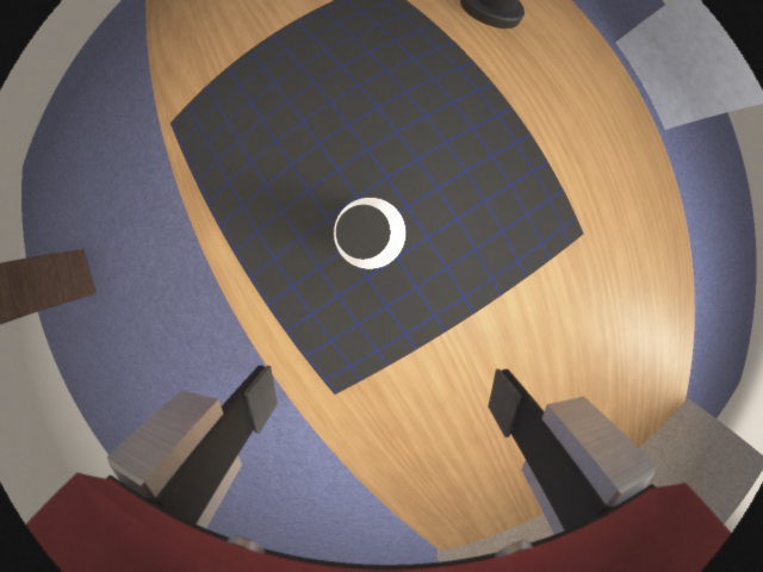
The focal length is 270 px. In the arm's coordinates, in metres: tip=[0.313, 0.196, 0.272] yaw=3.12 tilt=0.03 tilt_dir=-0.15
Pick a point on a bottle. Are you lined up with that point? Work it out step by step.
Bottle: at (370, 232)
Where the gripper would land: (389, 291)
Error right in the image ≈ -0.009 m
Error up in the image ≈ 0.059 m
Image right, in the arm's axes = (cos(yaw), sin(yaw)) = (cos(3.12), sin(3.12)) = (-1.000, 0.022)
Image up, in the arm's axes = (-sin(yaw), cos(yaw)) = (-0.022, -1.000)
Move = error right × image right + error up × image up = -0.009 × (-1.000, 0.022) + 0.059 × (-0.022, -1.000) = (0.008, -0.059) m
Target = tip + move = (0.313, 0.196) + (0.008, -0.059) = (0.321, 0.137) m
Distance to move = √(0.008² + (-0.059)²) = 0.060 m
Lined up (within 0.02 m)? 0.060 ≥ 0.02, so no
